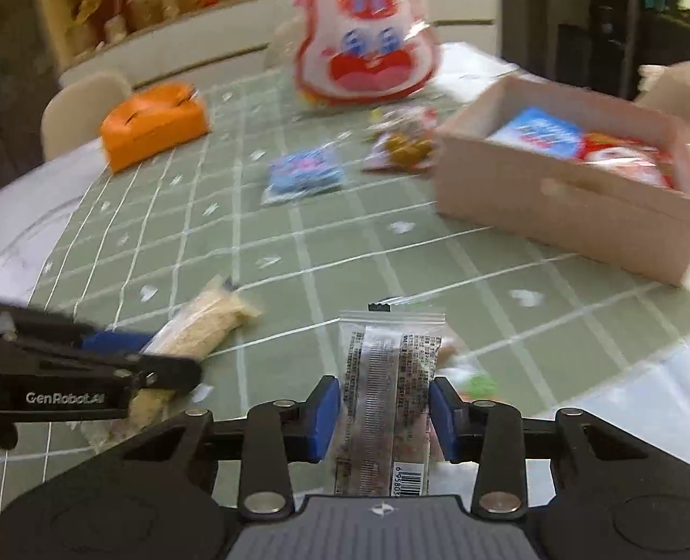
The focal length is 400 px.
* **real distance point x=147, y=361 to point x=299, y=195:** 21.3 cm.
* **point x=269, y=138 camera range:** 46.1 cm.
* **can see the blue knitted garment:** No.
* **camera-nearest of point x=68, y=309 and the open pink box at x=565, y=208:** The open pink box at x=565, y=208.
